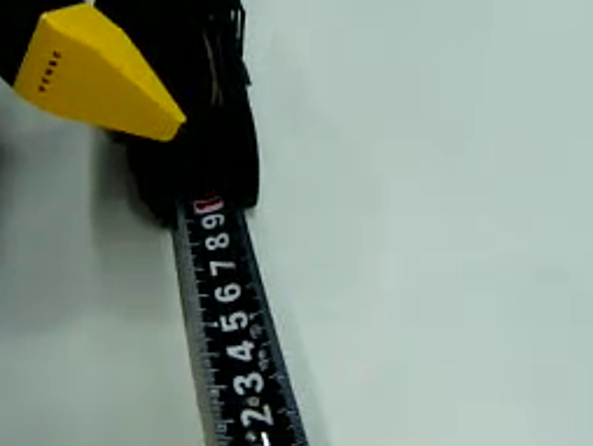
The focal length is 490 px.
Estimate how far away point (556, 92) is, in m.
0.21
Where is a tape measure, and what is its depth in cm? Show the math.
Position in the image: (241, 377)
Edge pixels: (194, 361), (277, 337)
Size in the image = sqrt((277 - 194)^2 + (361 - 337)^2) = 86 px
True size ≈ 2.4 cm
Depth = focal length * true size / size in the image = 490 * 2.4 / 86 = 13.7 cm
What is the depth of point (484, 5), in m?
0.26
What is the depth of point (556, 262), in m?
0.16
